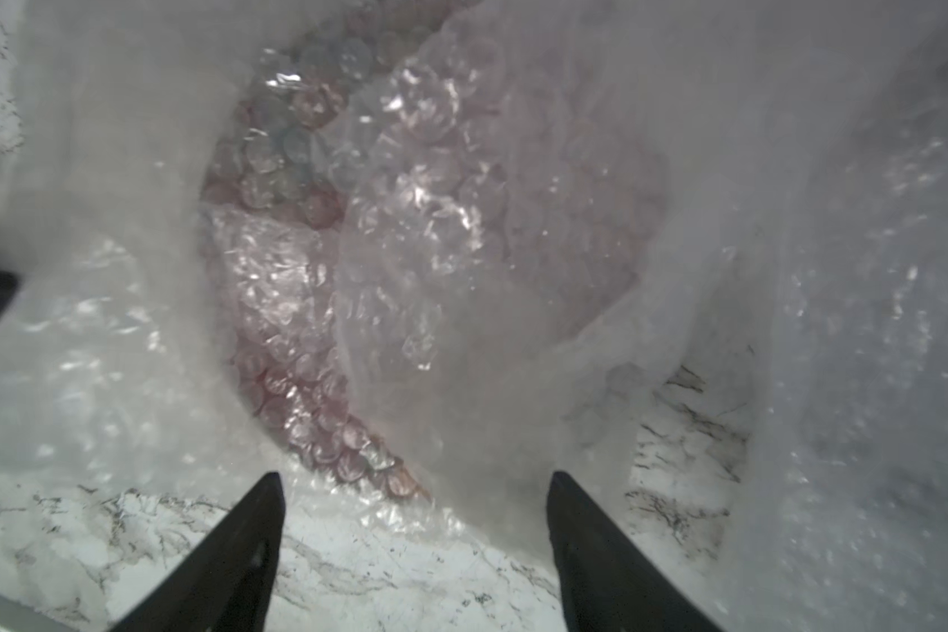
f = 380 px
Given the gripper's current pointing direction, how far ahead of the fingertips is the red plate at pixel <294, 389>?

6.1cm forward.

Which side of the fingers is the red plate at pixel <294, 389> on, and how far over?

Should be 5.3cm left.

